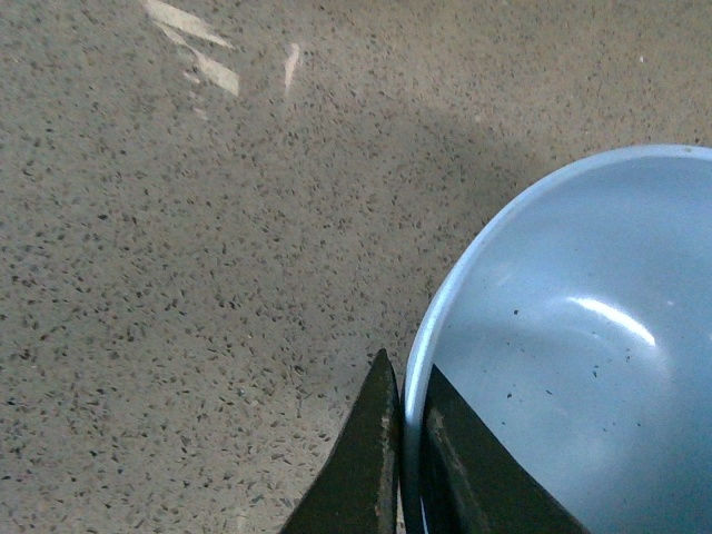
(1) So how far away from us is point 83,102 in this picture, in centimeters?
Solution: 18.0
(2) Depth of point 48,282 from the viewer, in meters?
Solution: 0.161
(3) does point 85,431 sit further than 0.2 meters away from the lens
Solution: no
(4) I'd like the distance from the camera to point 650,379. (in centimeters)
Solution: 13.8
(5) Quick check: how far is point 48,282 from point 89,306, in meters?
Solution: 0.017
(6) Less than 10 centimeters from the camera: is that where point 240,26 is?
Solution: no
